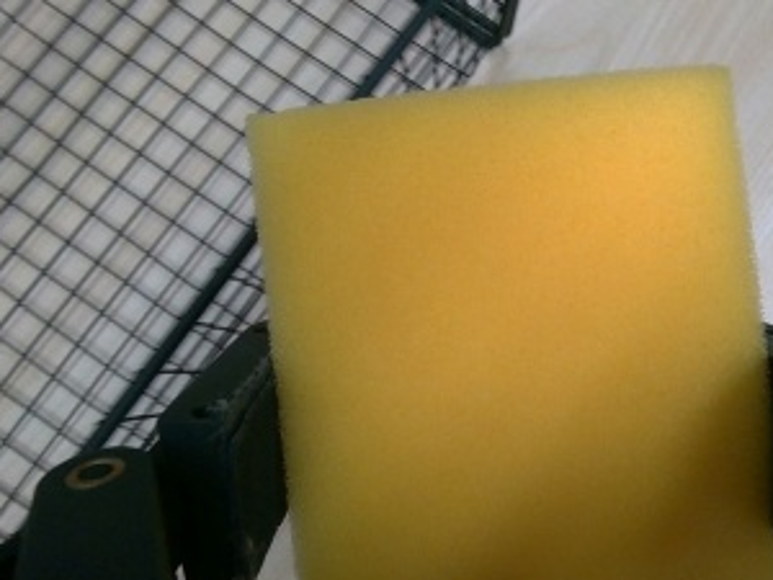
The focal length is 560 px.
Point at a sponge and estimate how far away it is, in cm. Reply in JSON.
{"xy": [511, 284], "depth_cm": 6.8}
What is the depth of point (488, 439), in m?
0.070
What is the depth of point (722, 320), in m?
0.071
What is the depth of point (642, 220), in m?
0.068
